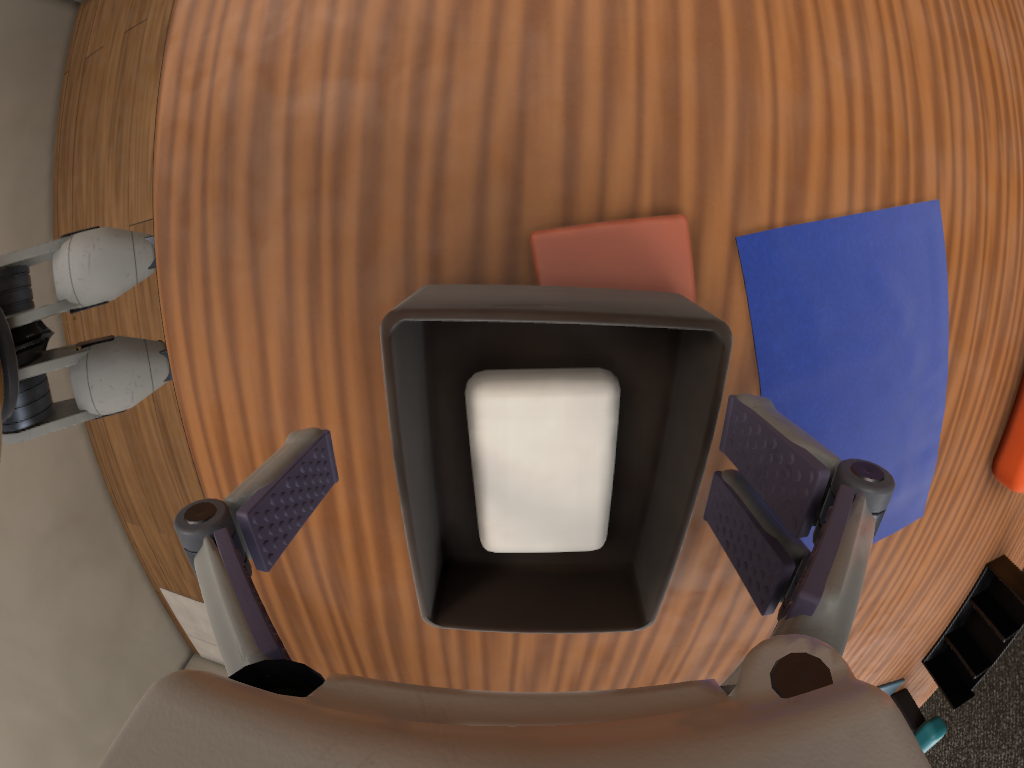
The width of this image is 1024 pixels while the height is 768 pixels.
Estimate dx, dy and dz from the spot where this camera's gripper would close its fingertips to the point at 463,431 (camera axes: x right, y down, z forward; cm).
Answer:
(-2.5, -0.3, 5.8)

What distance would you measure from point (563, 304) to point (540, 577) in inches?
5.84

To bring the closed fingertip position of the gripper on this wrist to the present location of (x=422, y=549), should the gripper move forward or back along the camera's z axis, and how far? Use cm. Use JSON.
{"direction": "forward", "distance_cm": 4.3}

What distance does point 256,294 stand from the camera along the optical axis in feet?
0.588

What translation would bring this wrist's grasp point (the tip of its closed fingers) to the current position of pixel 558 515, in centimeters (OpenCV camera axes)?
(1.6, 3.3, 5.1)

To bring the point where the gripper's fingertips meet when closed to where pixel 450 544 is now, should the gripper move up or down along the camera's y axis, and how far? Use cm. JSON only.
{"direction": "down", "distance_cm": 5.9}

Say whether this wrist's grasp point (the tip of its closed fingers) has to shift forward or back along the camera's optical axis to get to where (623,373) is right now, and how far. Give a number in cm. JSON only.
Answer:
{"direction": "forward", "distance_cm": 4.4}

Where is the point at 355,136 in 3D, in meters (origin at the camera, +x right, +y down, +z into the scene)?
(-0.066, -0.105, 0.156)

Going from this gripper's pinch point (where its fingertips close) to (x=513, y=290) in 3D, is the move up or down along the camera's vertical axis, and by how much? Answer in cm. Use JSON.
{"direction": "up", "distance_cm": 5.6}

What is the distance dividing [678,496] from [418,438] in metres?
0.104

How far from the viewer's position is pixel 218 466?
21.2cm

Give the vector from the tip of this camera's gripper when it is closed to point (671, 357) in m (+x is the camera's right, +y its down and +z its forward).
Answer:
(0.061, -0.034, 0.040)

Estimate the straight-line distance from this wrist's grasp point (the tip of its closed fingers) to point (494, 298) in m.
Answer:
0.052

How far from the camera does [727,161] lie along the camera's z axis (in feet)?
0.502

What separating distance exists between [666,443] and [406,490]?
0.355ft

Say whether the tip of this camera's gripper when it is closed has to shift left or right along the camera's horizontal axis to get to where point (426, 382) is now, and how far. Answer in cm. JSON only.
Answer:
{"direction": "left", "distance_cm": 3.9}

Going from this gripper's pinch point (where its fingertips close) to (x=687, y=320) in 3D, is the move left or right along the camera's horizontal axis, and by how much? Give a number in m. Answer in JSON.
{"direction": "right", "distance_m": 0.048}

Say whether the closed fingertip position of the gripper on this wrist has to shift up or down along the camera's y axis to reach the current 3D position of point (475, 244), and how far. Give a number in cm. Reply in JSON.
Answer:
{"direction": "up", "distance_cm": 8.0}

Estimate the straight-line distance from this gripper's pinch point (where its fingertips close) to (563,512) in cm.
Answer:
6.2

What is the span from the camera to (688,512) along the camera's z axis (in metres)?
0.149
